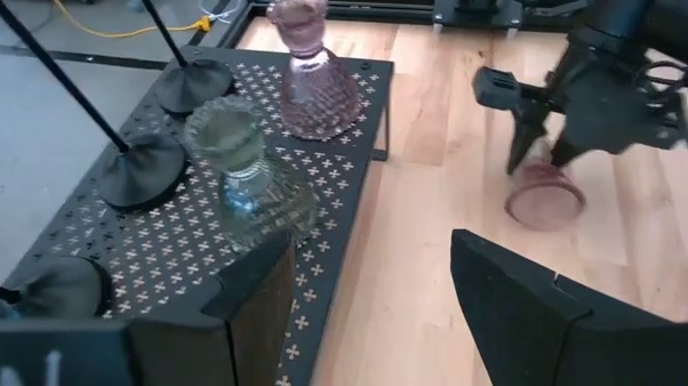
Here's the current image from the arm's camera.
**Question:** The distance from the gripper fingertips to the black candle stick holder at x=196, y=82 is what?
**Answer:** around 27 centimetres

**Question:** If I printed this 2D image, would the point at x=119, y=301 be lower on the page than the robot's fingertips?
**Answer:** yes

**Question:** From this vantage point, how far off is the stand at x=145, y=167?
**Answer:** around 26 centimetres

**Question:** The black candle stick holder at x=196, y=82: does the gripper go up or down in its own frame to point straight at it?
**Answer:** up

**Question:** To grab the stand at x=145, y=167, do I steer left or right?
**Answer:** left

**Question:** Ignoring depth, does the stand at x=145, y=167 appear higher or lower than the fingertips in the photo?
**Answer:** higher

